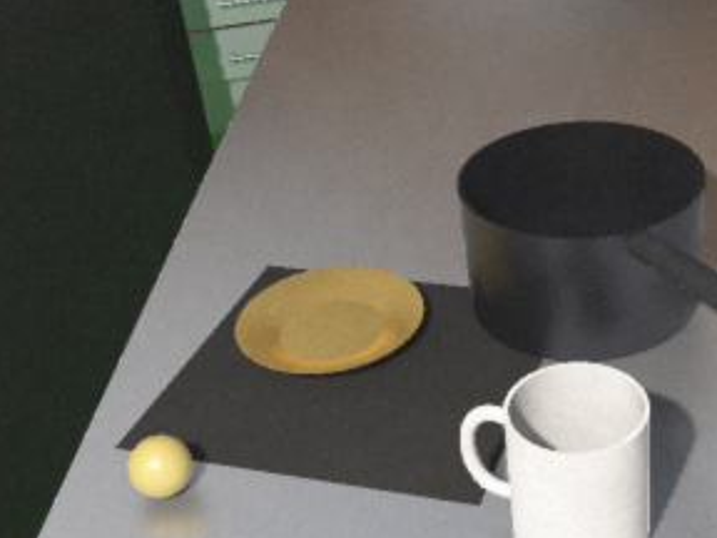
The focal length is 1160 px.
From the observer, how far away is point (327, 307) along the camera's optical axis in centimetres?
100.4

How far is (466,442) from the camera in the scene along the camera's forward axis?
2.434 ft

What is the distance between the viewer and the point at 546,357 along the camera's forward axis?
2.969 ft

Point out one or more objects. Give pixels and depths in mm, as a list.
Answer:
- mug [573,494]: 668 mm
- pot [593,277]: 850 mm
- ball [160,467]: 813 mm
- plate [329,320]: 987 mm

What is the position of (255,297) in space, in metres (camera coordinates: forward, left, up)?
(1.007, 0.086, -0.024)

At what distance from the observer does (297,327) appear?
98.5cm

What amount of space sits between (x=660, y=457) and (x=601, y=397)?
100mm

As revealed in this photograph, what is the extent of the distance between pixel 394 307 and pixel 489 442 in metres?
0.18

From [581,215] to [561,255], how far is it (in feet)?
0.68

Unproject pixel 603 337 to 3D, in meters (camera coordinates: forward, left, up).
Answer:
(0.881, -0.189, -0.053)

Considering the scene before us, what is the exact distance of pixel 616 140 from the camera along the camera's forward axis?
3.255 ft

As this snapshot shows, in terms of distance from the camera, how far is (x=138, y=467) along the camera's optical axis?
81.6 cm

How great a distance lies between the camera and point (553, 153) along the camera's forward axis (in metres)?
1.01

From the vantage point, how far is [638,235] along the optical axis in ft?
2.71
